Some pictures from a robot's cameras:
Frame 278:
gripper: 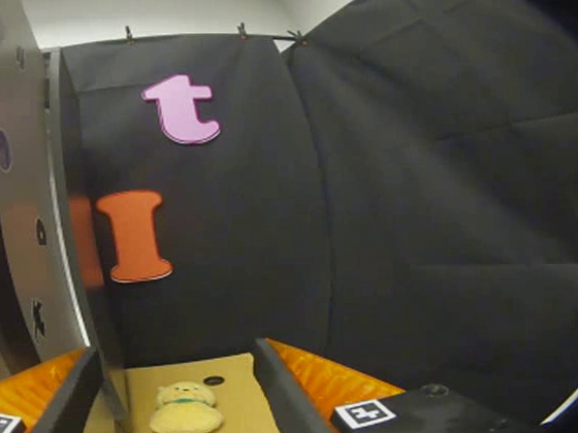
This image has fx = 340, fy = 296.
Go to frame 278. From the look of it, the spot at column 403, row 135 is 826 mm from the camera.
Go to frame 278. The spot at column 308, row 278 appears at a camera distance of 970 mm.
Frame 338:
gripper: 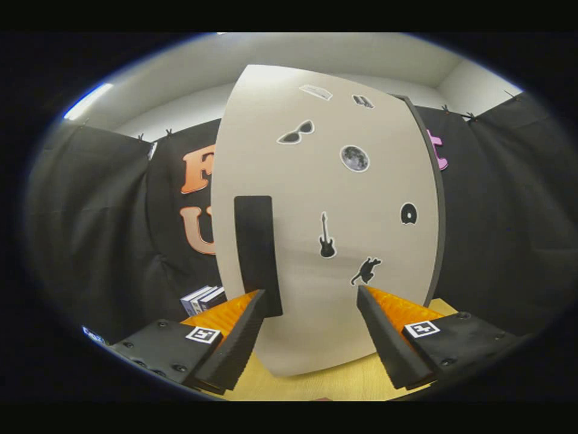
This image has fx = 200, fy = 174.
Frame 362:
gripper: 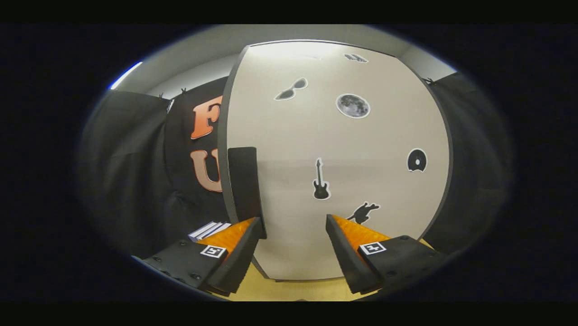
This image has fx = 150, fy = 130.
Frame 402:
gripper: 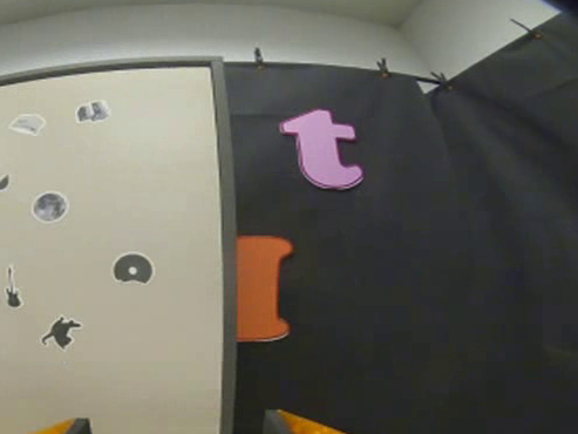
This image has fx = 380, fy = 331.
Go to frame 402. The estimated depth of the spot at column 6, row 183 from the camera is 331 mm.
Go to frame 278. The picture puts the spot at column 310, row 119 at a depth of 998 mm.
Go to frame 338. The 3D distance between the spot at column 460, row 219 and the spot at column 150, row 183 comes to 1667 mm.
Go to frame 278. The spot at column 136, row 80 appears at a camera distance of 817 mm.
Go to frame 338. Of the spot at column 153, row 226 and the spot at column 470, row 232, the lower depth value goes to the spot at column 470, row 232.
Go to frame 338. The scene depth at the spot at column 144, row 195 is 977 mm.
